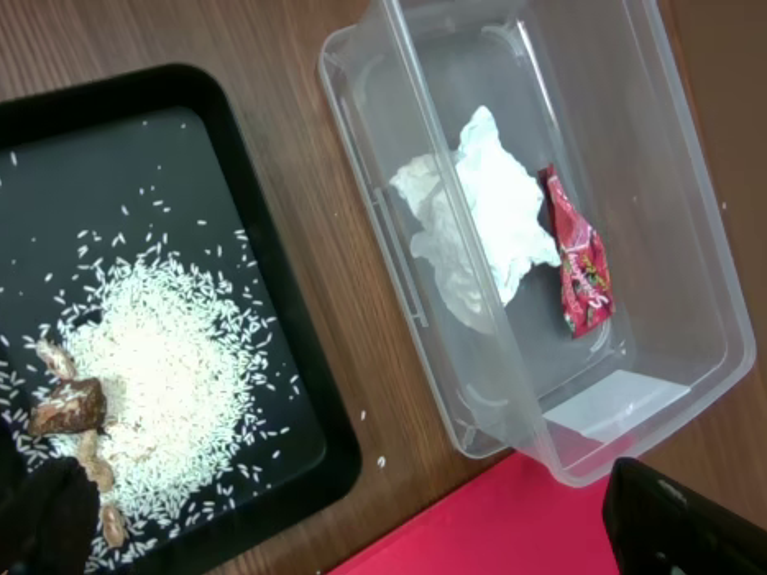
Projected onto the approach axis, the distance from the fingertips to the black tray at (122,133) comes to 26.0cm.
To line the gripper up with the black tray, it should move 13.8cm to the left and 2.0cm up.
